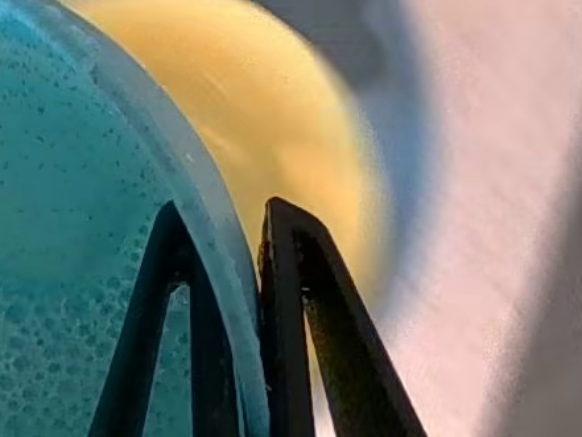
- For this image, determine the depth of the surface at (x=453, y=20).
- Depth: 29.9 cm.
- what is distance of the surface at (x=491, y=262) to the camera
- That's 31.4 cm.
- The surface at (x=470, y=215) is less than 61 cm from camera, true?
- Yes
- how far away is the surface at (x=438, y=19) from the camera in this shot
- Looks like 29.6 cm.
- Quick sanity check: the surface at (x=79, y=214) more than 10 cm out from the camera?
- Yes
